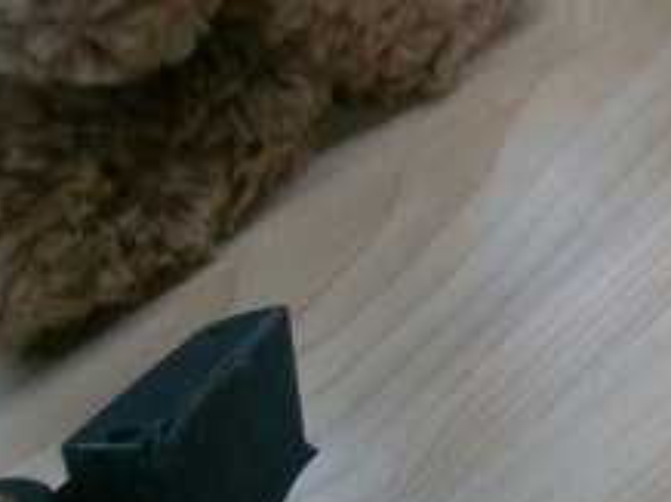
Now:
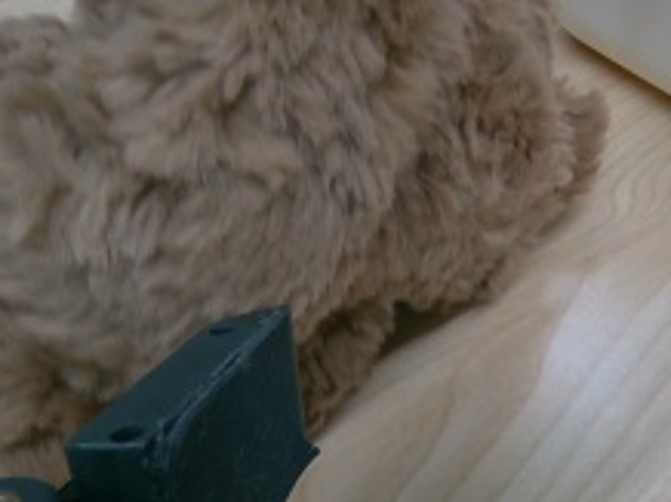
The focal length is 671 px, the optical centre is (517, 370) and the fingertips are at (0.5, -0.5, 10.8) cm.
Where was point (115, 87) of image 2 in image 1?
out of view
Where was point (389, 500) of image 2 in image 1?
[328, 282]
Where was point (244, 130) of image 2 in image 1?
out of view
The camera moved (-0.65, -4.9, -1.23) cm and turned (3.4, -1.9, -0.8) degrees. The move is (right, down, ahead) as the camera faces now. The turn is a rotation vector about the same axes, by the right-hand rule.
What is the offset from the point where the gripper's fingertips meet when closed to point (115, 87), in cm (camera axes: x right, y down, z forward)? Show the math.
In image 1: out of view, so can't triangulate
Depth by eye ~ 12.4 cm
Right of the camera = (x - centre x) * depth / focal length = (115 - 517) * 12.4 / 671 = -7.4 cm
Down from the camera = (y - centre y) * depth / focal length = (87 - 370) * 12.4 / 671 = -5.2 cm
From the fingertips = (right, down, depth) - fingertips = (-7.4, -5.2, 12.4) - (0.5, -0.5, 10.8) = (-7.9, -4.7, 1.6) cm
Would closing now pinch that exact spot? no
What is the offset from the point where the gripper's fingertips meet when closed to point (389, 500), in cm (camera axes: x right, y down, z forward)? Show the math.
In image 1: (328, 282)
Lens distortion: small
Corrected for the turn = (328, 282) rotated by (-3.4, 1.9, 0.8) degrees = (354, 320)
Shift in y = 320 - 500 = -180 px
Pixels from centre = 320 - 370 = -50 px
Depth = (focal length * move down - pixels from centre * move ahead) / shift = (671 * (-4.9) - (-50) * (-1.23)) / (-180) = (-3287.9 - 61.5) / (-180) = -3349.4 / (-180) = 18.6 cm
Right of the camera = (x - centre x) * depth / focal length = (389 - 517) * 18.6 / 671 = -3.5 cm
Down from the camera = (y - centre y) * depth / focal length = (500 - 370) * 18.6 / 671 = 3.6 cm
From the fingertips = (right, down, depth) - fingertips = (-3.5, 3.6, 18.6) - (0.5, -0.5, 10.8) = (-4.0, 4.1, 7.8) cm
Would closing now pinch that exact spot? no
